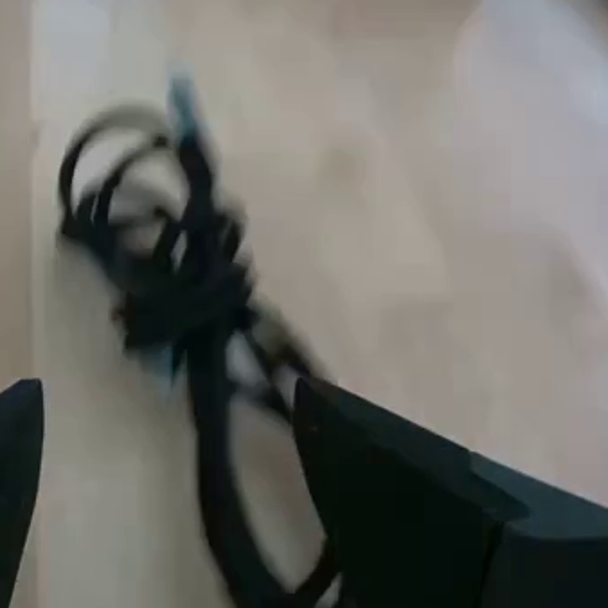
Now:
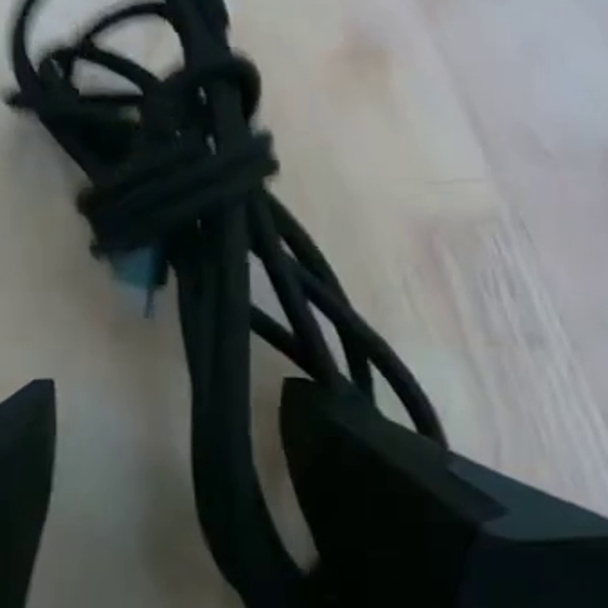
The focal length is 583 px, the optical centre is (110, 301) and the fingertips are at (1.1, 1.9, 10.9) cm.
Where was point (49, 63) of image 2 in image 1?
[85, 206]
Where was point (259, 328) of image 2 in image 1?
[255, 398]
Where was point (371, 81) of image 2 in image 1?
[346, 188]
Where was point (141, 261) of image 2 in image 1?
[164, 361]
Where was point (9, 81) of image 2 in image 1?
[59, 215]
